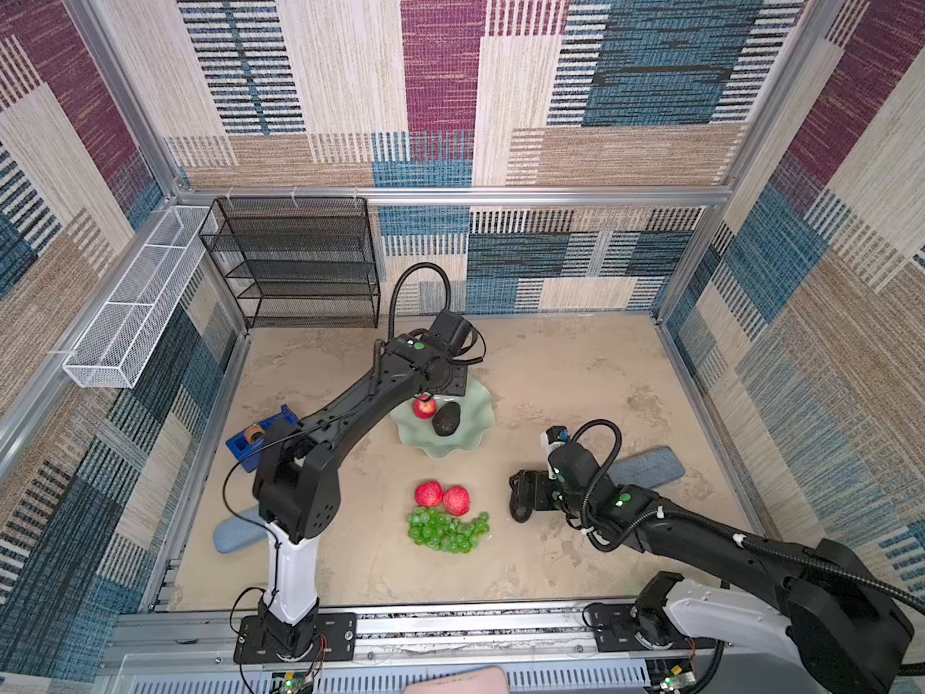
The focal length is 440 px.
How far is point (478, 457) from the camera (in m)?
0.932
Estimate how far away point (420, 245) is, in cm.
110.1
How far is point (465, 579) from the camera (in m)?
0.820
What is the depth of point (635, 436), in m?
1.003
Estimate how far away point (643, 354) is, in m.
1.152
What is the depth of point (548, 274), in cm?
117.9
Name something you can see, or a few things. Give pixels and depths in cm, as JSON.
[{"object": "green fake grape bunch", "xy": [433, 527], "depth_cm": 82.7}, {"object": "black mesh shelf rack", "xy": [291, 261], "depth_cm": 113.1}]
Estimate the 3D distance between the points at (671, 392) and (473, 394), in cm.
49.6
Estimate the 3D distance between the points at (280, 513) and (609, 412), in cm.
78.8
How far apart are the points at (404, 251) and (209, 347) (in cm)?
54.7
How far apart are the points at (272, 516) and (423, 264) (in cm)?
45.6
